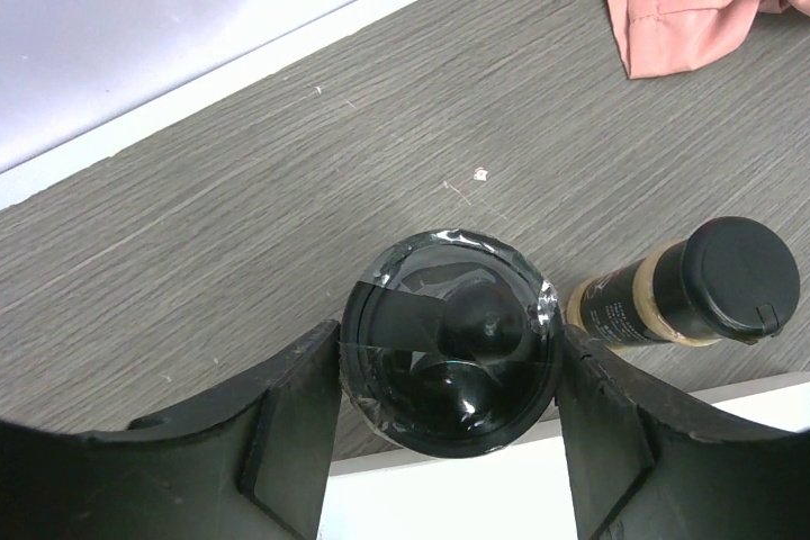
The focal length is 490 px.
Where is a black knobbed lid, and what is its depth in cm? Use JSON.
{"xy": [450, 334], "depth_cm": 12.5}
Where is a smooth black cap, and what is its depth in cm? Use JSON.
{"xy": [738, 264], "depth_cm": 15.4}
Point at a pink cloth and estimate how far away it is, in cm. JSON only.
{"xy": [675, 34], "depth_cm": 28.4}
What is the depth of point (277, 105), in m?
0.251
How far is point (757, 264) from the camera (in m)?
0.155
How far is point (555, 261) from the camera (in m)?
0.257
